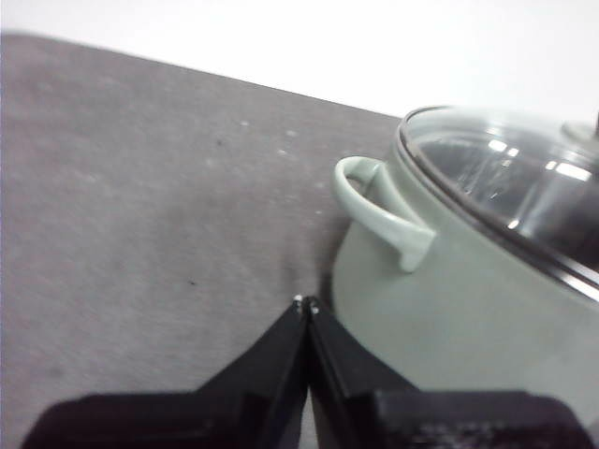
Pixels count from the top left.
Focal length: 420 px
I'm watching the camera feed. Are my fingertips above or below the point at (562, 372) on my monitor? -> above
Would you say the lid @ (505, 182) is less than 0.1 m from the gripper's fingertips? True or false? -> false
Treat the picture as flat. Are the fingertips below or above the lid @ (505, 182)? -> below
